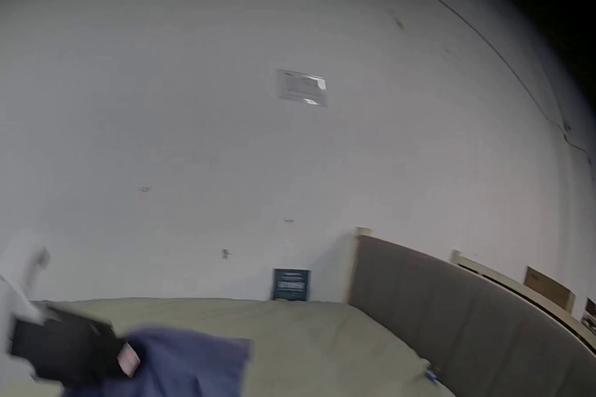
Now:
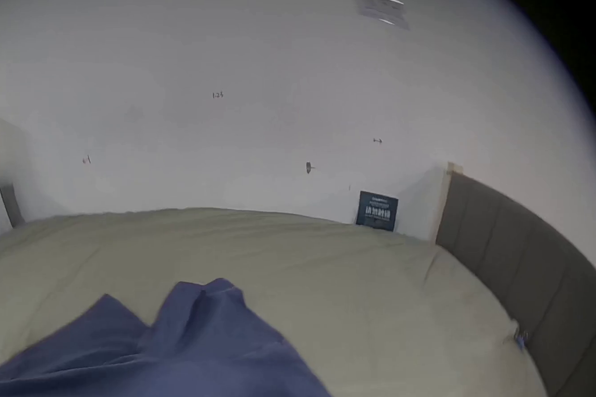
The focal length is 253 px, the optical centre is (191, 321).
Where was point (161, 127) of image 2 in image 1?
[93, 220]
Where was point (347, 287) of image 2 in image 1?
[254, 370]
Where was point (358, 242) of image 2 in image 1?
[269, 321]
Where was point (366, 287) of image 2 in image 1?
[271, 367]
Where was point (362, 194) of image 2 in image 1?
[275, 271]
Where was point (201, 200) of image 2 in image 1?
[129, 290]
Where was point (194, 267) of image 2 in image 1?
hidden
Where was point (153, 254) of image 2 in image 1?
hidden
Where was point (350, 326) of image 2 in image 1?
out of view
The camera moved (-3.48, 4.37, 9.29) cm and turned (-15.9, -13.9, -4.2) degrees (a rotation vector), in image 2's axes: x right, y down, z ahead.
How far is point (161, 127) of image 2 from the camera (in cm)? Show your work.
Match in image 1: (93, 220)
Lens distortion: too large to triangulate
Depth ≈ 82.5 cm
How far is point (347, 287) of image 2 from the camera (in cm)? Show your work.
Match in image 1: (254, 370)
Lens distortion: too large to triangulate
Depth ≈ 45.3 cm
